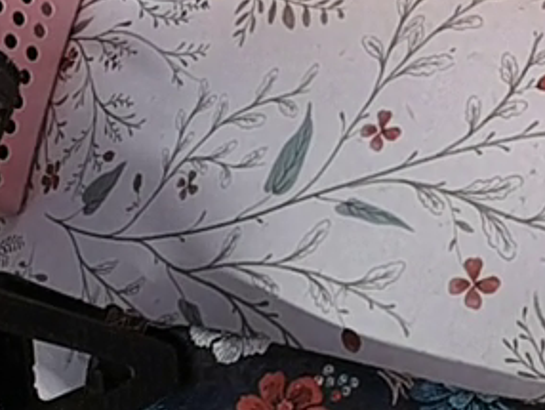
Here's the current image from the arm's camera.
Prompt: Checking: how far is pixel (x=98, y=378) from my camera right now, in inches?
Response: Around 8.0 in.

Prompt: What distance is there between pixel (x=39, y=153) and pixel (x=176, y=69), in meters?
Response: Around 0.109 m.

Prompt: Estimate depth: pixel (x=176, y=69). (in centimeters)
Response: Around 29.3 cm.

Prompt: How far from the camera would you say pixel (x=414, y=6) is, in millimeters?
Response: Around 220 mm.

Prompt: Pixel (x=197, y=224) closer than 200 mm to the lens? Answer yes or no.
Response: No.

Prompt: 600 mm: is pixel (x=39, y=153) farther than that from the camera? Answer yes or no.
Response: No.

